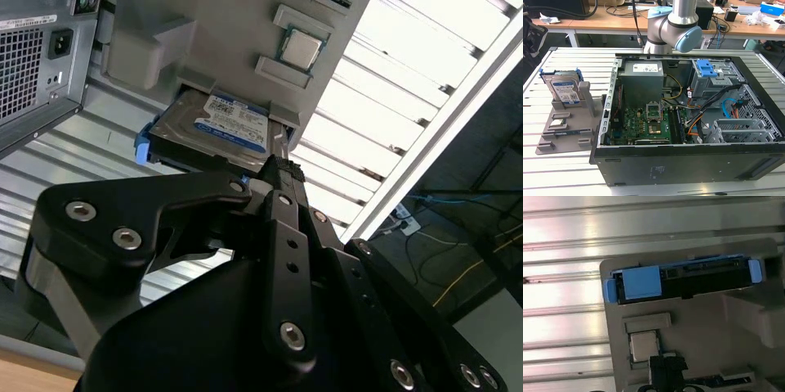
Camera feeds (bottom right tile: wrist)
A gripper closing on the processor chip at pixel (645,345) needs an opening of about 3.3 cm.
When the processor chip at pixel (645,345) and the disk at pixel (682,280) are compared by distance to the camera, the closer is the disk.
